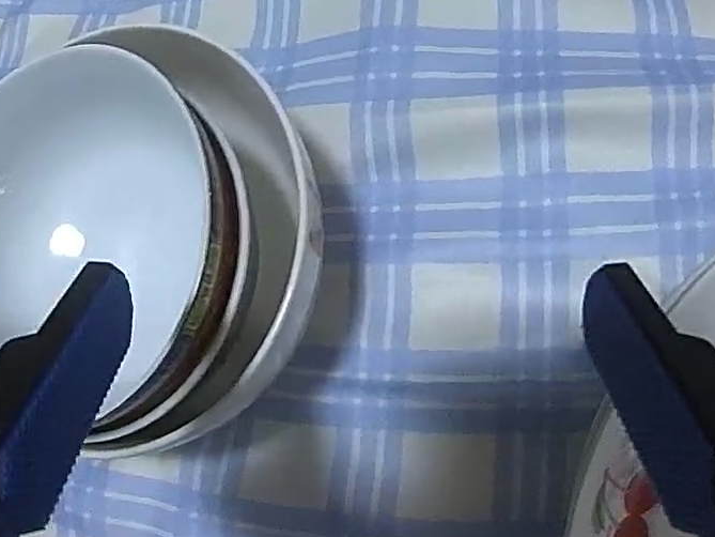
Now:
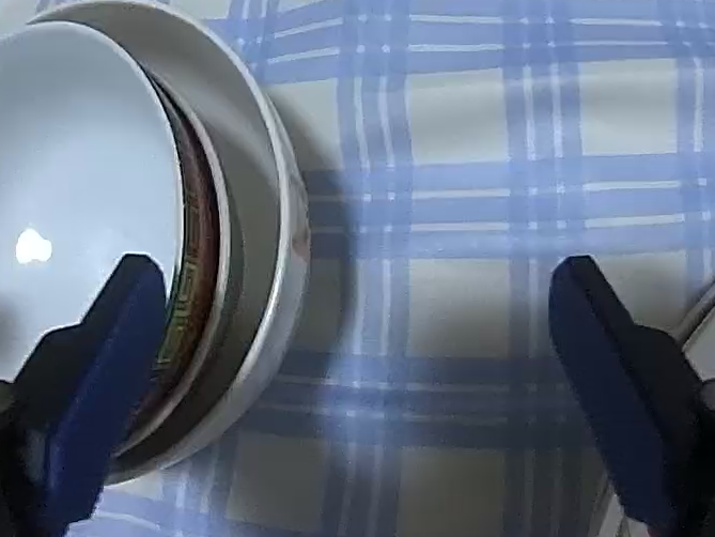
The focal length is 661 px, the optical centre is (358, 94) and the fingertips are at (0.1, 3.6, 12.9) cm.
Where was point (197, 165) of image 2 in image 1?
[221, 179]
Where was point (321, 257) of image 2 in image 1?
[332, 262]
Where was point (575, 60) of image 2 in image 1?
[562, 88]
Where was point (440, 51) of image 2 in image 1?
[442, 79]
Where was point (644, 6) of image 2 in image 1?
[626, 40]
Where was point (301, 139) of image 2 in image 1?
[317, 156]
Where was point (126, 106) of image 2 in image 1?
[160, 124]
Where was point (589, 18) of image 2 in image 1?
[576, 51]
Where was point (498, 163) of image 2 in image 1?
[492, 178]
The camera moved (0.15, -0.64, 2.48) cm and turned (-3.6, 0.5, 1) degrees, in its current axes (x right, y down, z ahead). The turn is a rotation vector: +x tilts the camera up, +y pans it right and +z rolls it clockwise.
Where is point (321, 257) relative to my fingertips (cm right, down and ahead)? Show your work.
Match in image 1: (332, 262)
Lens distortion: small
Without the rotation = (332, 262) rotated by (3.6, -0.5, -1) degrees = (329, 219)
Disparity in y = 219 − 257 = -38 px
Pixels from centre = 219 − 94 = 125 px
Depth = (focal length × move down − pixels from centre × move ahead) / disparity = (661 × (-0.64) − 125 × 2.48) / (-38) = (-423.04 − 310) / (-38) = -733.04 / (-38) = 19.3 cm
Right of the camera = (x − centre x) × depth / focal length = (321 − 358) × 19.3 / 661 = -1.1 cm
Down from the camera = (y − centre y) × depth / focal length = (257 − 94) × 19.3 / 661 = 4.8 cm
From the fingertips = (right, down, depth) − fingertips = (-1.1, 4.8, 19.3) − (0.1, 3.6, 12.9) = (-1.2, 1.2, 6.4) cm
Would the fingertips close on that exact spot? no
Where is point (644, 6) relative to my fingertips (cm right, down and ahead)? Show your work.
Match in image 1: (626, 40)
Lens distortion: too large to triangulate
Depth by eye ≈ 19.0 cm
Right of the camera ≈ 8.9 cm
Down from the camera ≈ -2.7 cm
From the fingertips = (right, down, depth) − fingertips = (8.9, -2.7, 19.0) − (0.1, 3.6, 12.9) = (8.8, -6.3, 6.1) cm
Would the fingertips close on that exact spot? no
